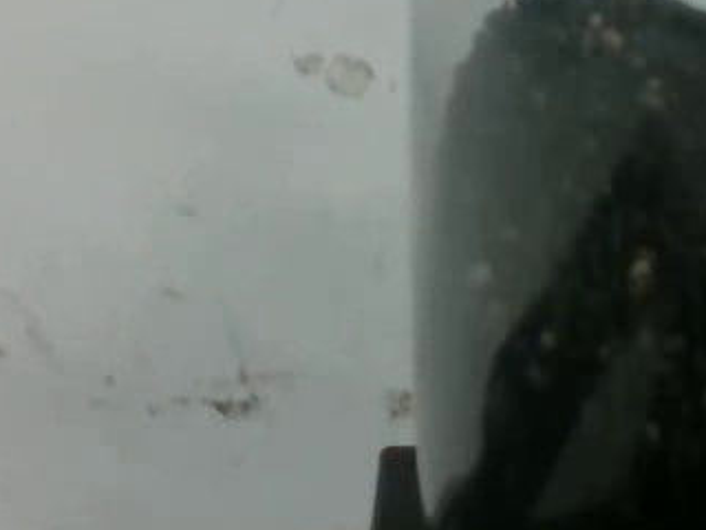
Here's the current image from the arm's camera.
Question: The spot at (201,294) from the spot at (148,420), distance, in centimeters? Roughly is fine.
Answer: ~3 cm

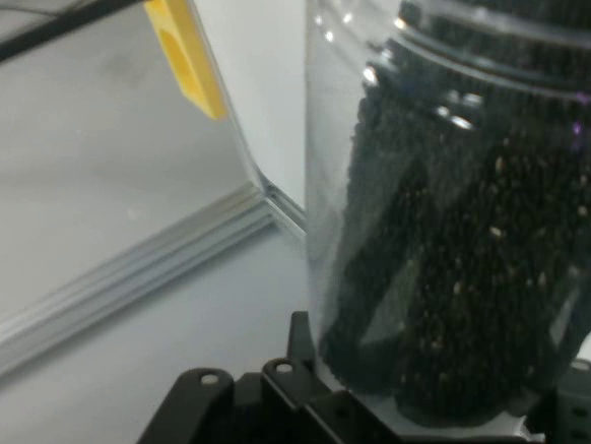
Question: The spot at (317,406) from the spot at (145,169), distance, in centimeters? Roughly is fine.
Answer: ~115 cm

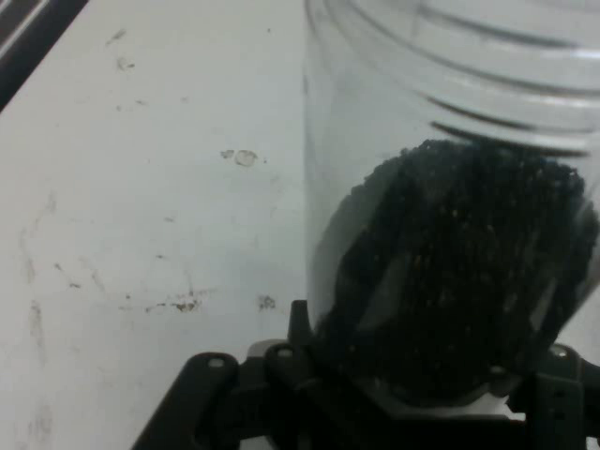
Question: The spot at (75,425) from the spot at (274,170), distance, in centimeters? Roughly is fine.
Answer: ~15 cm

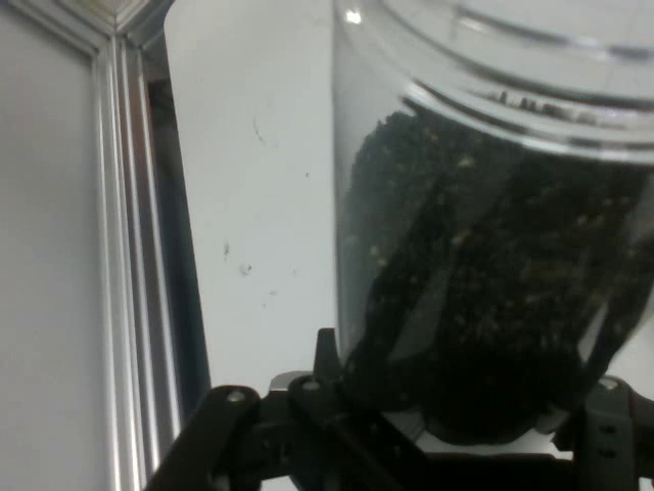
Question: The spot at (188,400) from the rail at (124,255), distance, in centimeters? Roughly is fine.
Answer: ~19 cm

